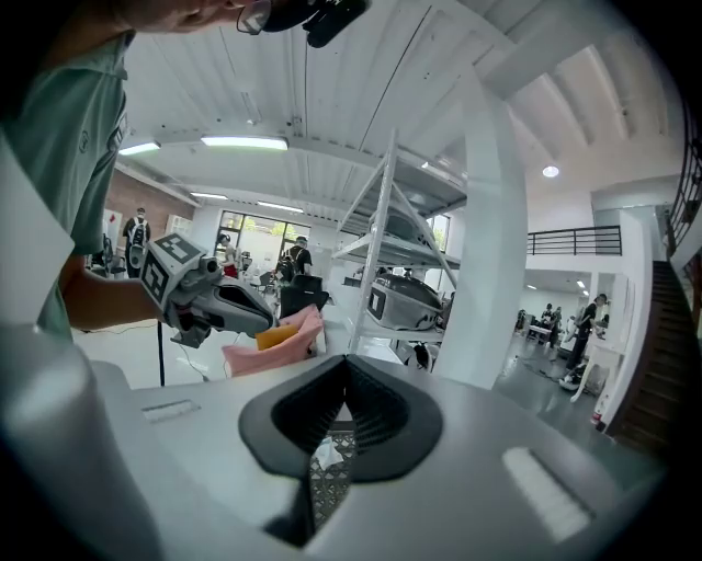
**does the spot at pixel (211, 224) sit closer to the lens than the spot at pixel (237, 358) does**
No

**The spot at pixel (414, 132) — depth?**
~1471 millimetres

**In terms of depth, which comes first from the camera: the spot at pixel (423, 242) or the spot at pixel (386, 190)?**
The spot at pixel (386, 190)

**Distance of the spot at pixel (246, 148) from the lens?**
~2189 millimetres

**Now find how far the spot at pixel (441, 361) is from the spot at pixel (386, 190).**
~856 millimetres

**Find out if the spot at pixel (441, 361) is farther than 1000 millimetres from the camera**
No

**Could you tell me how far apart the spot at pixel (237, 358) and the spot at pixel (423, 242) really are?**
~1487 millimetres

